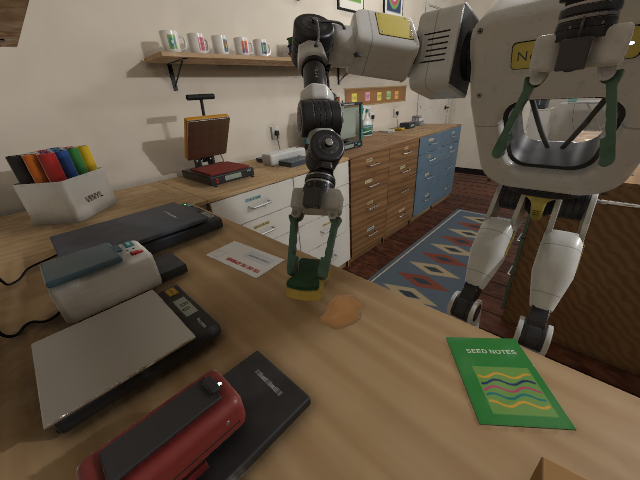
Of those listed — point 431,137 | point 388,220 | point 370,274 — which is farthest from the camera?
point 431,137

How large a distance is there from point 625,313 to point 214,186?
195.7 cm

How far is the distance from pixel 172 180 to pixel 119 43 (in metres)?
0.663

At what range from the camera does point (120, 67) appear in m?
1.374

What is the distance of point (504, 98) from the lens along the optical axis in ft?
2.386

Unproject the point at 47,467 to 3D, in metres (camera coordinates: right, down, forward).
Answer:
(-0.323, 0.270, 0.335)

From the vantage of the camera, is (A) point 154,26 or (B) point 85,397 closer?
(B) point 85,397

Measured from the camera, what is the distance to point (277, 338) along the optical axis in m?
0.492

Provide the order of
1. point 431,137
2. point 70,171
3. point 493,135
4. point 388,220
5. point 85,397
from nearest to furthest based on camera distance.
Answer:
1. point 85,397
2. point 493,135
3. point 70,171
4. point 388,220
5. point 431,137

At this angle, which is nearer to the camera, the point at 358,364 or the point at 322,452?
the point at 322,452

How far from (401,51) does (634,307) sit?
1.447m

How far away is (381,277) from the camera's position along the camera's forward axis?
2081 mm

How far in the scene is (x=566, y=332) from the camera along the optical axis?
1.415m

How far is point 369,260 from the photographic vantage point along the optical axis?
2309 mm

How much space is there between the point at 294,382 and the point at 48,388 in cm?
33.4

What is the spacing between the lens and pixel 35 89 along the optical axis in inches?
47.02

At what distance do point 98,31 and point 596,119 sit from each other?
672.6 centimetres

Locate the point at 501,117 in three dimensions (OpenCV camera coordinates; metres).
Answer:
(0.503, -0.340, 0.782)

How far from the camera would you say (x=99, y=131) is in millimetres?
1382

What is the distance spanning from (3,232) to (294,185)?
1189mm

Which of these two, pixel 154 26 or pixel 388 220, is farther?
pixel 388 220

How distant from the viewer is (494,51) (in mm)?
665

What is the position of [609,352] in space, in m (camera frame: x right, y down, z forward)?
(1.356, 0.527, 1.321)
